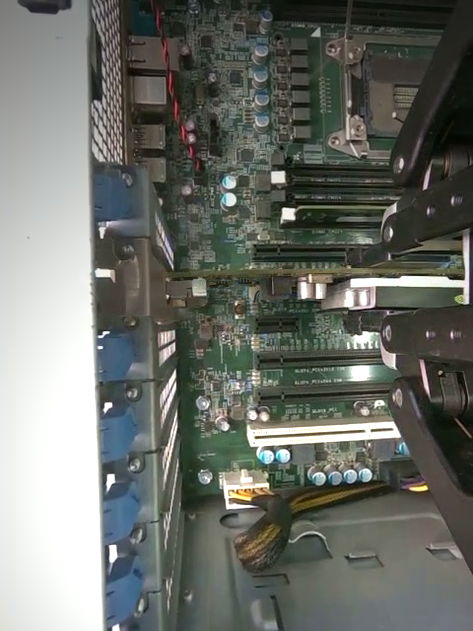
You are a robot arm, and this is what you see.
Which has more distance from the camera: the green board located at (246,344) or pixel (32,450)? The green board located at (246,344).
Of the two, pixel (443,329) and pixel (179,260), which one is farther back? Pixel (179,260).
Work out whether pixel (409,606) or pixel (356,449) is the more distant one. Pixel (356,449).
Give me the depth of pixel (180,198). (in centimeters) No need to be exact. 22 centimetres.
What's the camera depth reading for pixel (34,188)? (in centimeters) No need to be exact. 7 centimetres.
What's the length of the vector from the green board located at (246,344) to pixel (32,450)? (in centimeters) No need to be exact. 16 centimetres.
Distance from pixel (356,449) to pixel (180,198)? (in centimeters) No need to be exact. 18 centimetres.
